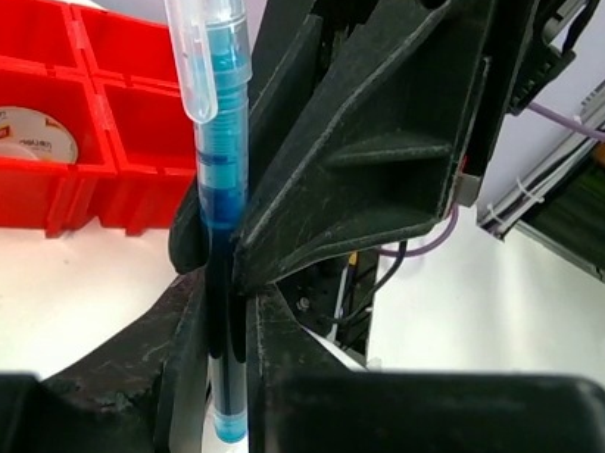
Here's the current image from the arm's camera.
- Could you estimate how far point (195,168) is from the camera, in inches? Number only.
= 23.8
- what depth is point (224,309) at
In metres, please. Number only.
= 0.127
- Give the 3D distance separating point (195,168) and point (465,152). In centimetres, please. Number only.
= 45.8
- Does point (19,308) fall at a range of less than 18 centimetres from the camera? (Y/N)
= N.
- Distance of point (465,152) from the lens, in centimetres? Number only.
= 17.8
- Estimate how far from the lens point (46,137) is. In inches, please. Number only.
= 18.9
